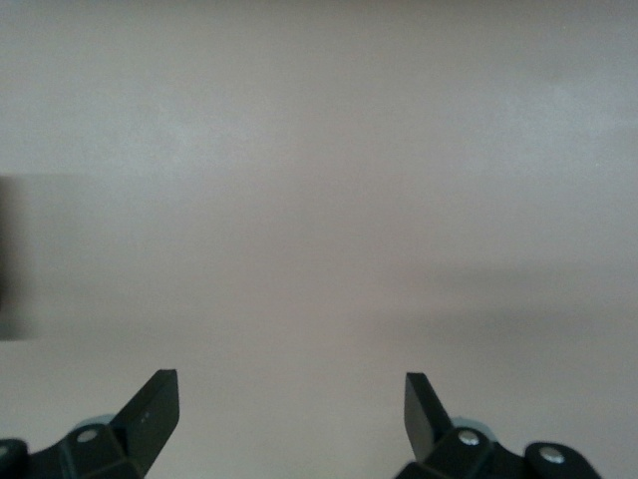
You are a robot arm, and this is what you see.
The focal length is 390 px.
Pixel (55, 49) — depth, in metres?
0.537
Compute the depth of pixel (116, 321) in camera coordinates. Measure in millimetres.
591
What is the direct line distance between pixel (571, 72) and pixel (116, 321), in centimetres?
75.5
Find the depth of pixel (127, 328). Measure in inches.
23.3
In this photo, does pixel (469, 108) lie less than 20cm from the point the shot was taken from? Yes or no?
No.
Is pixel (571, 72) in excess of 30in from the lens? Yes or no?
No.
